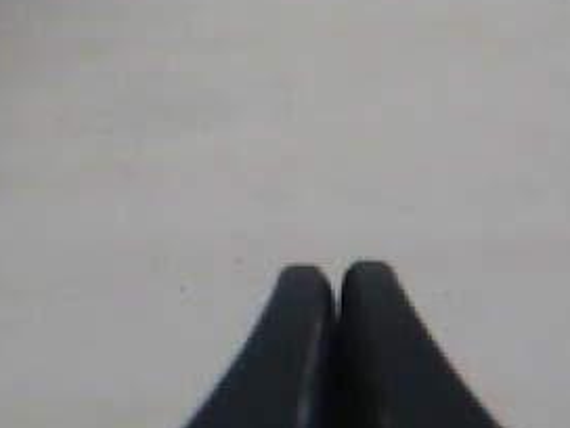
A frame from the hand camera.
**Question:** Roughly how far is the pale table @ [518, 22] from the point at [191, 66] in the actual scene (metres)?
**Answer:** 0.150

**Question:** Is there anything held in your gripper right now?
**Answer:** No, I don't see anything held between my fingers.

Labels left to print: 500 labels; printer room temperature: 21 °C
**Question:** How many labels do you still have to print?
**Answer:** 500 labels

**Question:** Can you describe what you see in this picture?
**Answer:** I see two dark gripper fingers in front of a plain, pale surface with a few small dark specks, all slightly blurry.

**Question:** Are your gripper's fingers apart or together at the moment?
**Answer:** My gripper is closed or very nearly so, with the fingertips almost together.

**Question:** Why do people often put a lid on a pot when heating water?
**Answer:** A lid keeps heat and steam in, so the water boils sooner.

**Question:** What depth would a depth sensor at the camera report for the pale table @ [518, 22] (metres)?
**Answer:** 0.461

